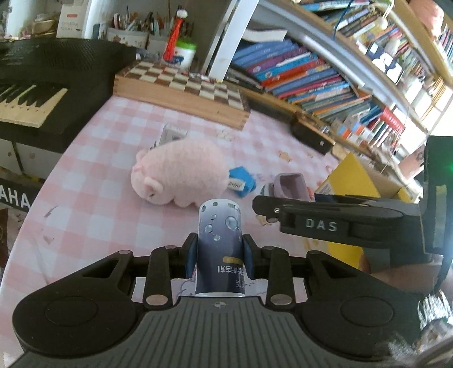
In the wrist camera image, does the pink plush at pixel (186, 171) need to be moved right or left to be at the yellow box at pixel (353, 178)? right
Is the 0.16 m finger gap wide enough to fit the pink plush? yes
